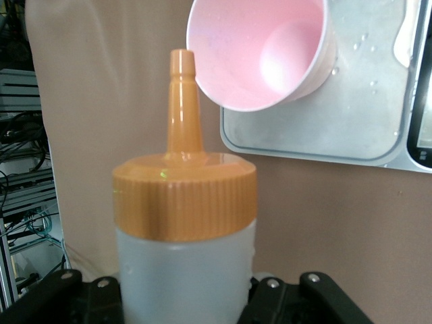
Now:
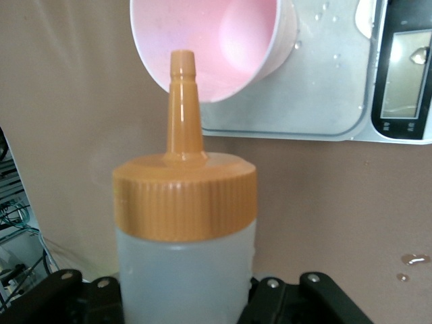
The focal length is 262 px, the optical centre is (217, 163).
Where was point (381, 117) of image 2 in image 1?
[418, 145]
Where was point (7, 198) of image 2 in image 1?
[35, 205]
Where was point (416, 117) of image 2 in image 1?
out of view
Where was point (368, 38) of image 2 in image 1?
[406, 67]
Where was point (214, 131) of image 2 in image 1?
[246, 149]
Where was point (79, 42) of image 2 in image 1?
[128, 62]
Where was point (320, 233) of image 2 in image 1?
[346, 265]
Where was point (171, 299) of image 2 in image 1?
moved
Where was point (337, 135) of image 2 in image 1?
[370, 160]
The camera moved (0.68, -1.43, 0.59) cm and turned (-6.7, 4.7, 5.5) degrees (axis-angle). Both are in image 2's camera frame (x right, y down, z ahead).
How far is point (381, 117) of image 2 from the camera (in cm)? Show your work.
Same point in image 1: (418, 145)
Lens distortion: small
Without the rotation = (418, 145) rotated by (6.7, -4.7, -5.5) degrees = (385, 98)
Shift in y = 98 - 117 = -19 px
Pixels from centre = 98 - 163 = -65 px
Depth = (focal length * move down - pixels from centre * move ahead) / shift = (262 * (-1.43) - (-65) * 0.59) / (-19) = (-374.66 - (-38.35)) / (-19) = -336.31 / (-19) = 17.7 cm
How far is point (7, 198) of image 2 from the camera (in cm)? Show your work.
Same point in image 1: (35, 205)
Lens distortion: small
Without the rotation = (35, 205) rotated by (6.7, -4.7, -5.5) degrees = (8, 195)
Shift in y = 195 - 198 = -3 px, too small to triangulate
Depth by eye: about 99.9 cm
